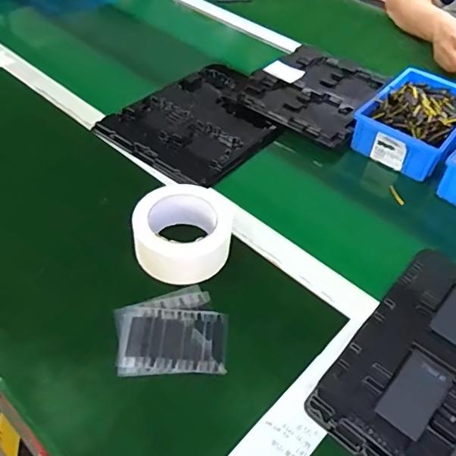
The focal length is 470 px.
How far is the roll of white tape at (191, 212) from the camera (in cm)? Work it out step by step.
Endpoints: (131, 228), (232, 228)
Actual size ≈ 11.9 cm
Apparent size = 232 − 131 = 101 px
Distance from the camera = focal length × actual size / apparent size = 470 × 11.9 / 101 = 55.4 cm
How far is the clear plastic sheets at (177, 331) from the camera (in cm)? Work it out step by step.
Endpoints: (116, 331), (227, 331)
Actual size ≈ 11.7 cm
Apparent size = 227 − 116 = 111 px
Distance from the camera = focal length × actual size / apparent size = 470 × 11.7 / 111 = 49.5 cm
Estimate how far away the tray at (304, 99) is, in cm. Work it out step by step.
Endpoints: (248, 78), (353, 128)
Actual size ≈ 20.5 cm
Apparent size = √((353 − 248)² + (128 − 78)²) = 116 px
Distance from the camera = focal length × actual size / apparent size = 470 × 20.5 / 116 = 83.1 cm
